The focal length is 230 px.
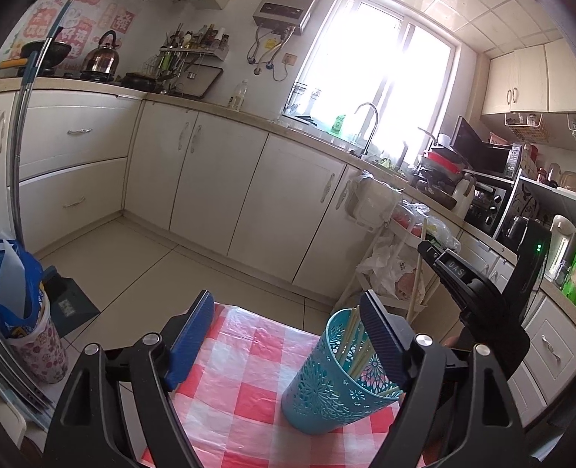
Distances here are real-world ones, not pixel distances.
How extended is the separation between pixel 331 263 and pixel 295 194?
0.384 m

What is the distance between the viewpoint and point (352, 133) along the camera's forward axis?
1442 millimetres

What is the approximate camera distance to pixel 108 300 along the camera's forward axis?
2.198 ft

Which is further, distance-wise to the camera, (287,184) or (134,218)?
(134,218)

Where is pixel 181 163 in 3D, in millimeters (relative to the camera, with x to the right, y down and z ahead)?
(-535, -355, 1015)

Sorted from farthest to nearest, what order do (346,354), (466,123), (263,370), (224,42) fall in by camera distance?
(224,42)
(466,123)
(263,370)
(346,354)

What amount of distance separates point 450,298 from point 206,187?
1.344m

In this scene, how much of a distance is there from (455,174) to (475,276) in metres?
1.348

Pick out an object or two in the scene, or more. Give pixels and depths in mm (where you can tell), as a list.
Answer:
- red-and-white checked tablecloth (250,400): 249 mm
- chopstick (415,285)
- blue bag (24,326)
- teal perforated utensil holder (335,385): 180 mm

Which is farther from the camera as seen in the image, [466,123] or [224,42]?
[224,42]

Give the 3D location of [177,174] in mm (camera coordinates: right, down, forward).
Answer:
(-563, -301, 1039)

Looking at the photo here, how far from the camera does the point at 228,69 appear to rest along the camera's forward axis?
1263 mm

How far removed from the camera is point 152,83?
3.357ft

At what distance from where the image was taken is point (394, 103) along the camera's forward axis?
135.7 centimetres

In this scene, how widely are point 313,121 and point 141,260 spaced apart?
1.355 m

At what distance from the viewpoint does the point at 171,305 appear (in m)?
0.825

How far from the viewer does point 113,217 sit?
1.082 meters

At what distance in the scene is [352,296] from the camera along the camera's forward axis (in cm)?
105.7
